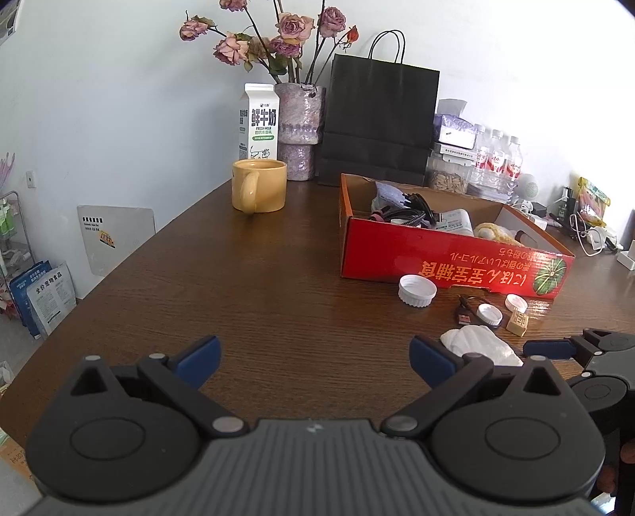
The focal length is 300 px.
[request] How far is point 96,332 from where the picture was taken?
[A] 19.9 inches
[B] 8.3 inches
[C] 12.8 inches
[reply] [B] 8.3 inches
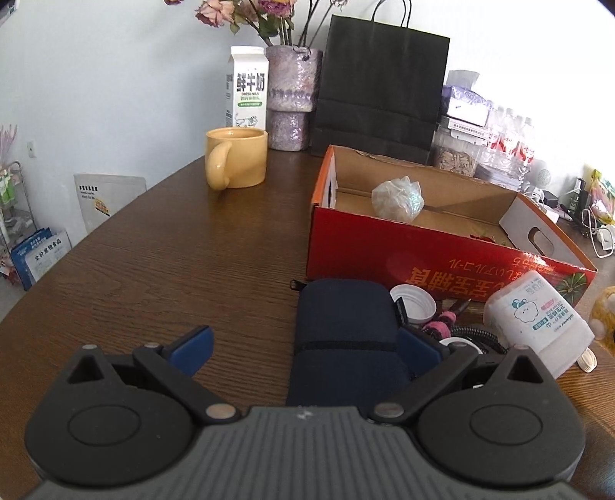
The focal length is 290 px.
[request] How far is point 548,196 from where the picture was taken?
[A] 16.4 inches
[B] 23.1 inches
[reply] [B] 23.1 inches
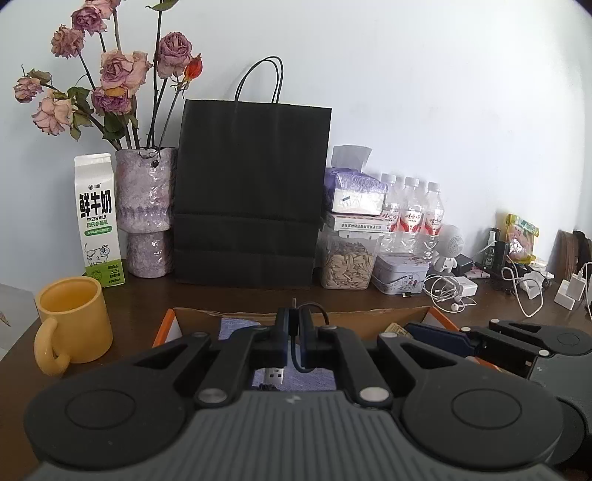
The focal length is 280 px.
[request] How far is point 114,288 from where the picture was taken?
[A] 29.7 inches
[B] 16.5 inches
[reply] [B] 16.5 inches
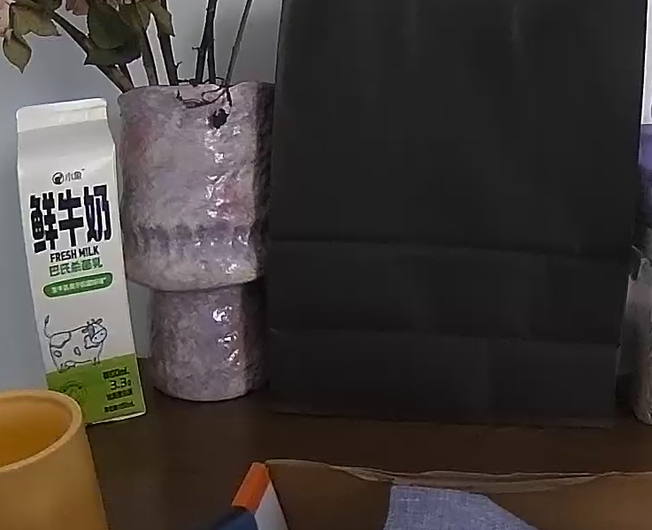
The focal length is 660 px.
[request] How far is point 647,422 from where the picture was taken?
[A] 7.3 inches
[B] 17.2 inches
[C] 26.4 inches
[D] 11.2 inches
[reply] [B] 17.2 inches
